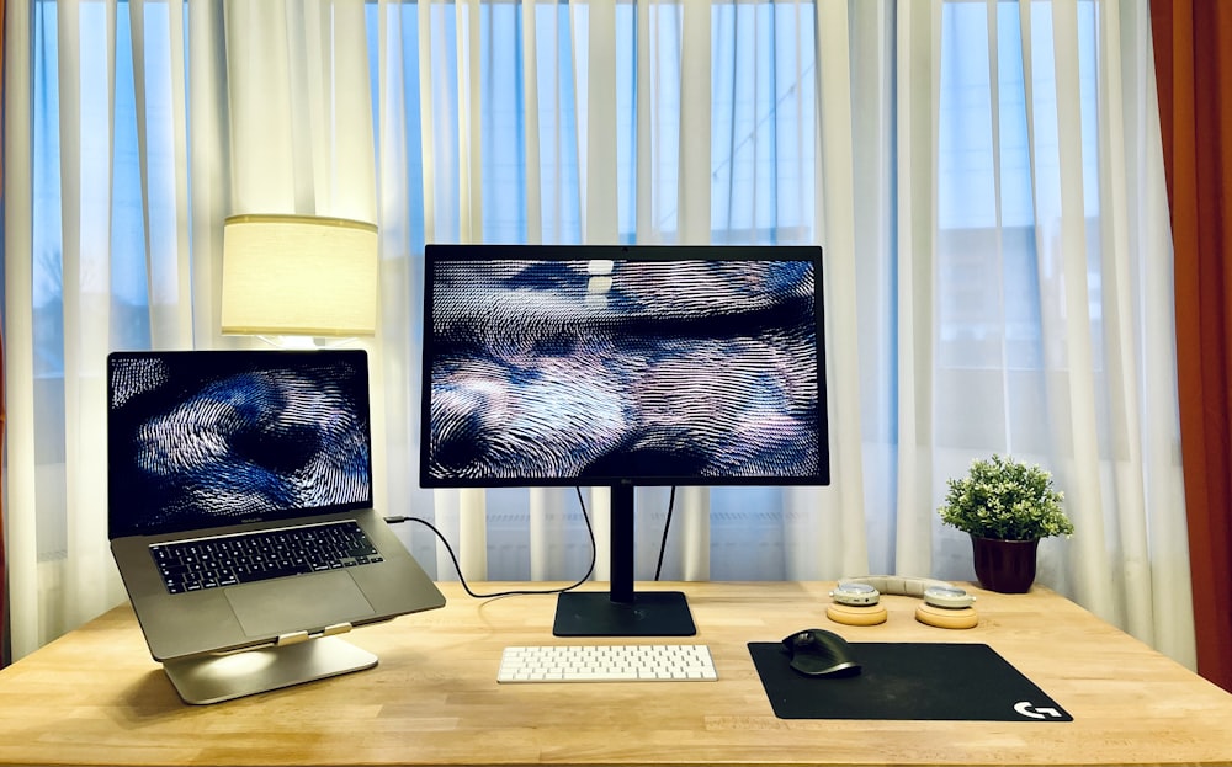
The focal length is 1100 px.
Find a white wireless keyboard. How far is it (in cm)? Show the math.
Pixel: (605, 664)
Edge pixels: (502, 664), (713, 664)
Apparent size = 713 - 502 = 211 px
Real size ≈ 26.7 cm
Distance = focal length × real size / apparent size = 1100 × 26.7 / 211 = 139.2 cm
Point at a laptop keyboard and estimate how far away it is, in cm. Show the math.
Pixel: (261, 555)
Edge pixels: (158, 568), (370, 543)
Apparent size = √((370 - 158)² + (568 - 543)²) = 213 px
Real size ≈ 28.4 cm
Distance = focal length × real size / apparent size = 1100 × 28.4 / 213 = 146.7 cm
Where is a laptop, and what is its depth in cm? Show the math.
Pixel: (250, 500)
Edge pixels: (147, 352), (339, 633)
Apparent size = √((339 - 147)² + (633 - 352)²) = 340 px
Real size ≈ 45.6 cm
Distance = focal length × real size / apparent size = 1100 × 45.6 / 340 = 147.5 cm
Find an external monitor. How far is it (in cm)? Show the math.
Pixel: (624, 385)
Edge pixels: (424, 382), (823, 385)
Apparent size = √((823 - 424)² + (385 - 382)²) = 399 px
Real size ≈ 57.2 cm
Distance = focal length × real size / apparent size = 1100 × 57.2 / 399 = 157.7 cm
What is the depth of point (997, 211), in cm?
184.7
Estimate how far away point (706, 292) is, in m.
1.582
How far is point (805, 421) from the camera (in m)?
1.595
